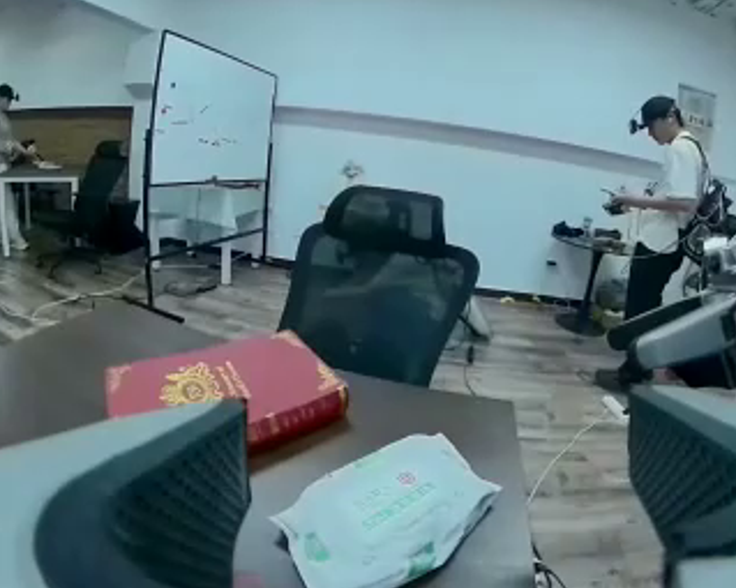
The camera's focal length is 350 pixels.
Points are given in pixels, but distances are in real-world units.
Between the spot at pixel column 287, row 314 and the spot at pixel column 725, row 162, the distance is 3.82 metres.
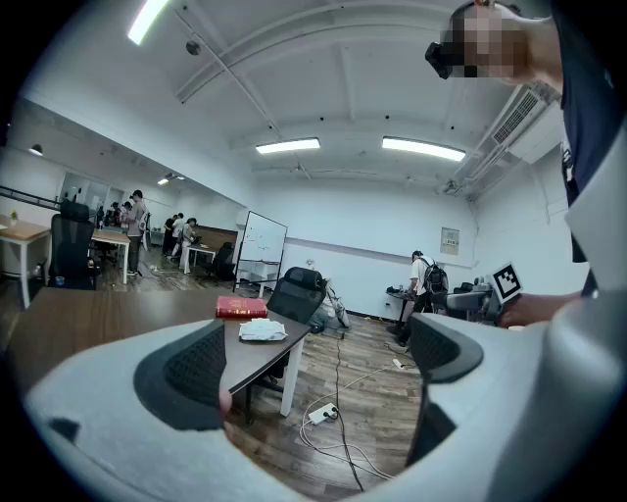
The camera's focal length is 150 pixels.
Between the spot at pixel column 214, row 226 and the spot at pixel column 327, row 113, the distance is 4.66 metres.
